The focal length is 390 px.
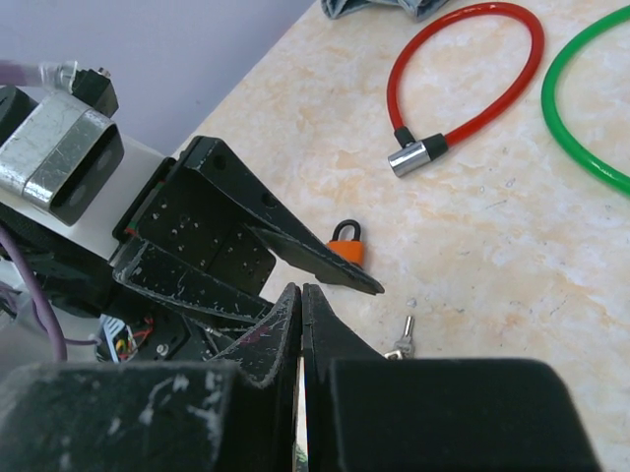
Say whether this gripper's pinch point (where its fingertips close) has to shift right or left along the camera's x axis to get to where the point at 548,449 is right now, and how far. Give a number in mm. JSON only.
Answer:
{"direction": "right", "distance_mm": 22}

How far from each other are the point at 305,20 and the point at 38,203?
0.65 metres

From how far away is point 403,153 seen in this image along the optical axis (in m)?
0.41

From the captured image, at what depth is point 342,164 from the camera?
0.47 metres

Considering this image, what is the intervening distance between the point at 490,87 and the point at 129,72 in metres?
0.56

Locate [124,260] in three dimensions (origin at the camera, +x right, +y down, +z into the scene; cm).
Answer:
(-8.7, 1.0, 17.5)

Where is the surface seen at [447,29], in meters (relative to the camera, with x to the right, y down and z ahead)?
(0.170, -0.270, 0.489)

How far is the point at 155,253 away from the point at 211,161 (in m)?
0.05

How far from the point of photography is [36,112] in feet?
0.45

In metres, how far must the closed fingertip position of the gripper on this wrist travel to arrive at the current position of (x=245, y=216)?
0.08

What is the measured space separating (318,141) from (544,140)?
0.866ft

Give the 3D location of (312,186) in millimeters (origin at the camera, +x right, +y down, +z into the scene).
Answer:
(-3, -66, 482)

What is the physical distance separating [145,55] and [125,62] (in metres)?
0.03

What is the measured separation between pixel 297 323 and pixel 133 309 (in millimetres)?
444

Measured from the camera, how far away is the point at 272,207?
0.21 metres

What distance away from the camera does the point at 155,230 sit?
0.18m

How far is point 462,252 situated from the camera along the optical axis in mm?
353

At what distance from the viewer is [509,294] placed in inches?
12.52

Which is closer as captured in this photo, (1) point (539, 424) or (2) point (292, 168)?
(1) point (539, 424)

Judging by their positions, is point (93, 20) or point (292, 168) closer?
point (292, 168)

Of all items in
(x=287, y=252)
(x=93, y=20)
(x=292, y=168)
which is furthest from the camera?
(x=93, y=20)

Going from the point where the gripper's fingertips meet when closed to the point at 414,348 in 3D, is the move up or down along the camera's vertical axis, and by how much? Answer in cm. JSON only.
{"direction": "down", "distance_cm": 7.5}

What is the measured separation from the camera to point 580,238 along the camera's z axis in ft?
1.02

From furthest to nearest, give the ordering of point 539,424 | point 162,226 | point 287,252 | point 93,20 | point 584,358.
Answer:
point 93,20, point 584,358, point 287,252, point 162,226, point 539,424

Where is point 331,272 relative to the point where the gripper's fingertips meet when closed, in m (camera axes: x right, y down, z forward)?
(0.013, -0.001, 0.069)

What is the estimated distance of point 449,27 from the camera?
1.604 ft
